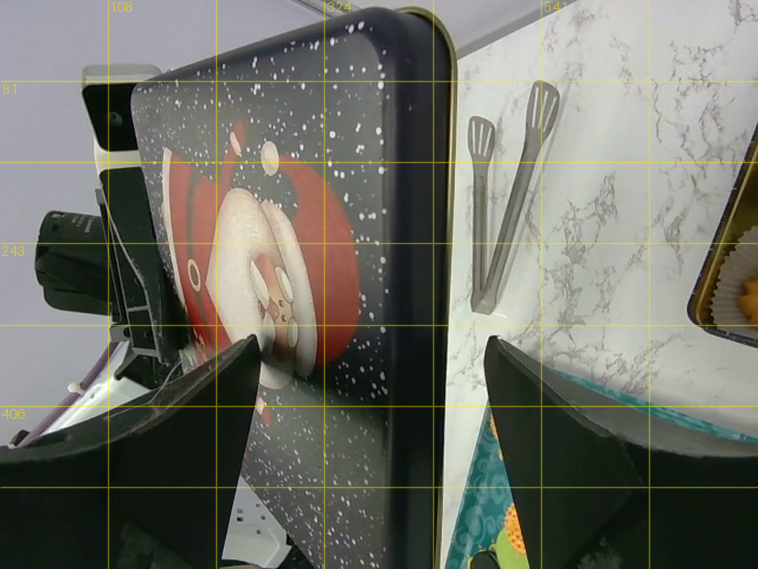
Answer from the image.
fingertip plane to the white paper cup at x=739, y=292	0.108 meters
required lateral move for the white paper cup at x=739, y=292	right
